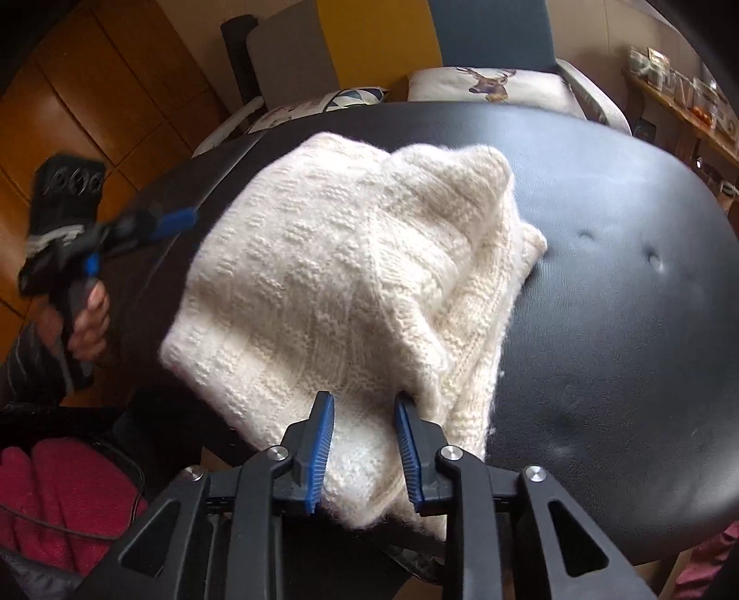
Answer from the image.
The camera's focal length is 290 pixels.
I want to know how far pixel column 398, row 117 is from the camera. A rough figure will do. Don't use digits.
three hundred sixty-four millimetres
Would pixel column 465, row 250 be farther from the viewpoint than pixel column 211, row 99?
no
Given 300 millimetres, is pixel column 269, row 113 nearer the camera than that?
no
